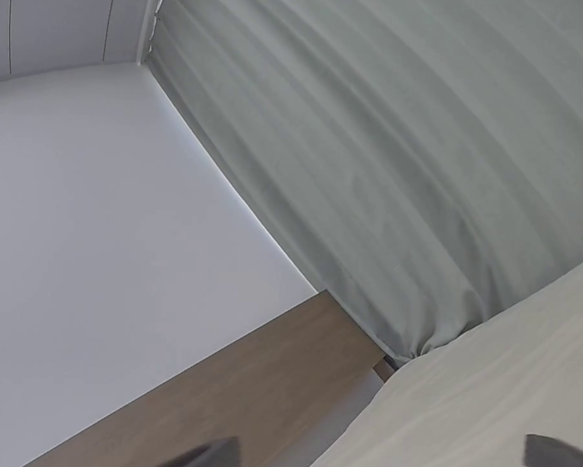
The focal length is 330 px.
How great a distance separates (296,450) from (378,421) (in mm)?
347

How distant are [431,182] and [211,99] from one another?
3.994 ft

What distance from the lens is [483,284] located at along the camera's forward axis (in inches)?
36.48

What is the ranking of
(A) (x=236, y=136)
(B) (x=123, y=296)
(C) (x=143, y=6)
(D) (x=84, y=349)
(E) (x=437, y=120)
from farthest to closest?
(C) (x=143, y=6) > (A) (x=236, y=136) > (B) (x=123, y=296) > (D) (x=84, y=349) > (E) (x=437, y=120)

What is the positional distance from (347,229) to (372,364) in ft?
1.82

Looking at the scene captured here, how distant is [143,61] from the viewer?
2.23m

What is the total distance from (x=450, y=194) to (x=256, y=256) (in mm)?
909

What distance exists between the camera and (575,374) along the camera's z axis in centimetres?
30.3

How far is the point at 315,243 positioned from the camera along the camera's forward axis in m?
1.44

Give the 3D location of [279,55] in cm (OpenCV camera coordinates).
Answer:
(-7.1, -69.7, 126.8)

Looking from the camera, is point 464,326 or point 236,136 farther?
point 236,136

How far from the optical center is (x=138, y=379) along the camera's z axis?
1.05 metres

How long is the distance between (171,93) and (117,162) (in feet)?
2.04

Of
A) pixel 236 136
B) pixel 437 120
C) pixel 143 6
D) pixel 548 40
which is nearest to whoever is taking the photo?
pixel 548 40

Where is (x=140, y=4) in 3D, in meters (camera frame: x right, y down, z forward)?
(-1.024, -1.437, 1.900)

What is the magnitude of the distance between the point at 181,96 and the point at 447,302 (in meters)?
1.79

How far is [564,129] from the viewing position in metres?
0.64

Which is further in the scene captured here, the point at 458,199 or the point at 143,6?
the point at 143,6

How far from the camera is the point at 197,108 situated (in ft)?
5.93

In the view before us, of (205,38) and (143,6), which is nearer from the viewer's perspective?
(205,38)

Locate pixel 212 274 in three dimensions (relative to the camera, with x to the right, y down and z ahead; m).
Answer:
(-0.333, 0.167, 1.412)

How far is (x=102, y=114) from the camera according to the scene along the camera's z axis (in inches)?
70.76

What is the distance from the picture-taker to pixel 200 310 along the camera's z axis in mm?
1288
